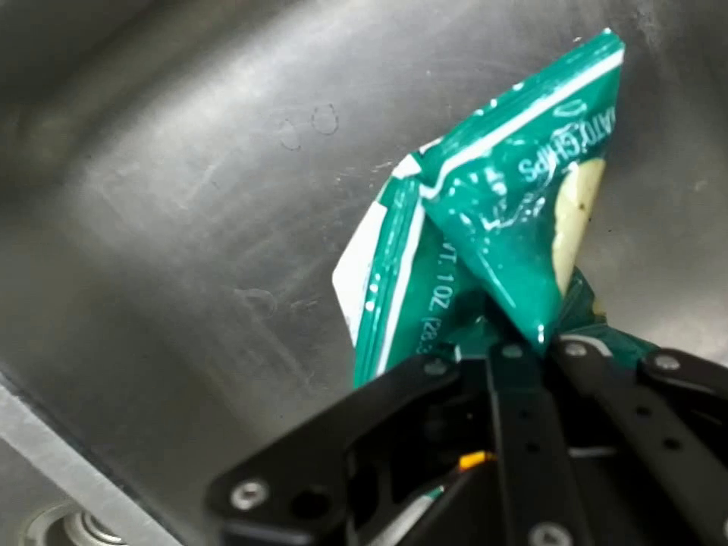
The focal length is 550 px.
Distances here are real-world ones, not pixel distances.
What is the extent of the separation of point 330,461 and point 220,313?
0.979 feet

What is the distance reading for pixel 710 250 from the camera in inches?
13.41

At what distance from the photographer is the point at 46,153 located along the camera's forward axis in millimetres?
324

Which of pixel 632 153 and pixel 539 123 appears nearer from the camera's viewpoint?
pixel 539 123

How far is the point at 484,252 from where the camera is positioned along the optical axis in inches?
4.70

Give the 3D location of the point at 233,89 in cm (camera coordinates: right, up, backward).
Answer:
(-7.3, 10.4, -32.1)

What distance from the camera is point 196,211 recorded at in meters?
0.352

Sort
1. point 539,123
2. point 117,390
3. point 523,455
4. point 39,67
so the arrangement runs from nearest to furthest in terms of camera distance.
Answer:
point 523,455
point 539,123
point 39,67
point 117,390

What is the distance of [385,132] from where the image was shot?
0.327m

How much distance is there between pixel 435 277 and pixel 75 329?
0.245 m

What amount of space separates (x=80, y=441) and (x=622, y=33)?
349 millimetres

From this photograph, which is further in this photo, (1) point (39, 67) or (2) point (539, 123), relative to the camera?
(1) point (39, 67)

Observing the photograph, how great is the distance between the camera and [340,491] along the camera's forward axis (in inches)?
3.41

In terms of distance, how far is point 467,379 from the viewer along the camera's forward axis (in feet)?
0.394

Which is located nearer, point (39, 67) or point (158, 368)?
point (39, 67)

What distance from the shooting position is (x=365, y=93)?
318 mm

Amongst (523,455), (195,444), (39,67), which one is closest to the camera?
(523,455)

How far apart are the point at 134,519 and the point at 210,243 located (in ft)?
0.522

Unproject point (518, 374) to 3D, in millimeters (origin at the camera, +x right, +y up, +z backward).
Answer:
(31, -20, -110)

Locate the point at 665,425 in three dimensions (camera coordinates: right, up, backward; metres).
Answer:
(0.050, -0.025, -0.088)

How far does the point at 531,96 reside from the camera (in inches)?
4.61

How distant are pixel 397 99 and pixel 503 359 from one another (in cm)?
23.4

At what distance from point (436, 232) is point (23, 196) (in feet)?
0.909
